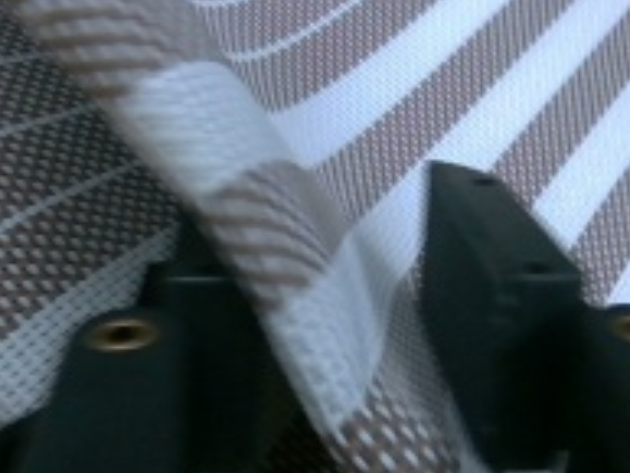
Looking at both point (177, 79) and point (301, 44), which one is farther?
point (301, 44)

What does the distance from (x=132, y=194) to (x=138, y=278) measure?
0.043 feet

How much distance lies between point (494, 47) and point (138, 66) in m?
0.113

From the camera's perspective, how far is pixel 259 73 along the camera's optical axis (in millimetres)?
142

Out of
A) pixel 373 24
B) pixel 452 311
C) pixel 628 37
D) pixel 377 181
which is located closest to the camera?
pixel 452 311

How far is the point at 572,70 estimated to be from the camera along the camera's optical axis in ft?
0.555

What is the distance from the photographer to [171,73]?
0.241 ft

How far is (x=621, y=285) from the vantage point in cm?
14.5

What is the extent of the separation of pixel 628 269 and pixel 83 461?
12.4 centimetres

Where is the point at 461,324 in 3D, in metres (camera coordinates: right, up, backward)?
(0.019, -0.011, -0.090)

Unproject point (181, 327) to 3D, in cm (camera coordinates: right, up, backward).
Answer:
(-1.4, -1.0, -7.6)

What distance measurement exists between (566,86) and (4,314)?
134 mm

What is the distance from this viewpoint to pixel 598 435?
7.0 centimetres

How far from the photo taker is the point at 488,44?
164mm

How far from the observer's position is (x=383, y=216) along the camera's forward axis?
0.127 meters

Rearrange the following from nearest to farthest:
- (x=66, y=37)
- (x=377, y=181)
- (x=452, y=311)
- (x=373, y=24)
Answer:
1. (x=66, y=37)
2. (x=452, y=311)
3. (x=377, y=181)
4. (x=373, y=24)

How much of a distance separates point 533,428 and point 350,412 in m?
0.025

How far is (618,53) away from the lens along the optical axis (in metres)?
0.176

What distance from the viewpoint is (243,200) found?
0.074m

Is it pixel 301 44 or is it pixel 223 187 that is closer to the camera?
pixel 223 187

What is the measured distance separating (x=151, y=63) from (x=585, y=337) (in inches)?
2.12

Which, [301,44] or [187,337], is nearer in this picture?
[187,337]

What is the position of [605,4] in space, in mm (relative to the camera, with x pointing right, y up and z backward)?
(74, 59, -183)
